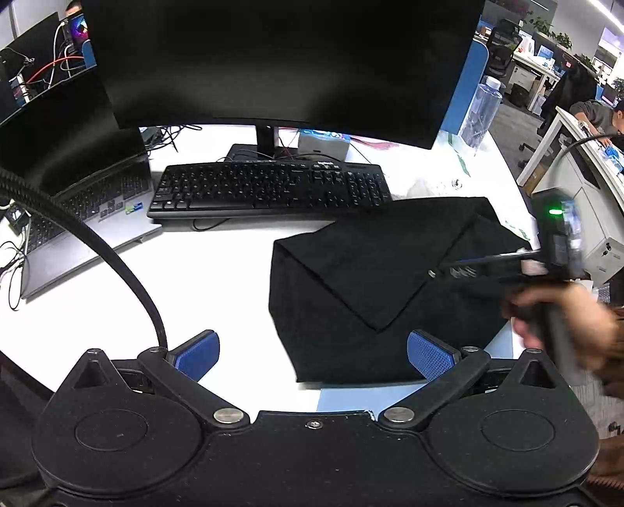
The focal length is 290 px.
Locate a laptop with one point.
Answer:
(82, 218)

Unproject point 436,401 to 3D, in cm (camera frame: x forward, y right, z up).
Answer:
(6.6, 3.2, -3.8)

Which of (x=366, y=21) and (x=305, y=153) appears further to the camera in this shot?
(x=305, y=153)

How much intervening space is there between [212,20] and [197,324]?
432 mm

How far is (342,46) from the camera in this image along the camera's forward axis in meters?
0.32

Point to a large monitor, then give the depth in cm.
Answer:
[273, 62], 34.7 cm

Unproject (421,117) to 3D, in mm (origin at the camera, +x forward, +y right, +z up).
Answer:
(399, 165, 224)

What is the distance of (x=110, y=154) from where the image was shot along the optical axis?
48.2cm

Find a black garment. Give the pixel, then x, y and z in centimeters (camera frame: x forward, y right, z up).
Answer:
[371,281], at (41.2, 7.8, -3.1)

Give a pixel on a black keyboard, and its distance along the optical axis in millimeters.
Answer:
[269,189], 483 millimeters

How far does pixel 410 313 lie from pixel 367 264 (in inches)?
3.83

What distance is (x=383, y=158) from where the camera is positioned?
591mm

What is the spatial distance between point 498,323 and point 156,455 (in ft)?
1.55

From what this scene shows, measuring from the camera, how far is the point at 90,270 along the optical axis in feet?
1.27

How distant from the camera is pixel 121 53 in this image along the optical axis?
30.3cm

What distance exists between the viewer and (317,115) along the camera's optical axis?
1.390 feet

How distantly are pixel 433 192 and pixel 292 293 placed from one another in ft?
1.09

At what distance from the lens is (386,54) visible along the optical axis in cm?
31.6

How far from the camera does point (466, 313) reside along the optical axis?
0.39 metres

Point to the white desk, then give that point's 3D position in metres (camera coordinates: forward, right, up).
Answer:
(215, 273), at (0.413, -0.151, -0.021)

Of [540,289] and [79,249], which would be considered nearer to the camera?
[540,289]

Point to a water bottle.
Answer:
(482, 111)

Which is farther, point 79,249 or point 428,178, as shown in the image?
point 428,178
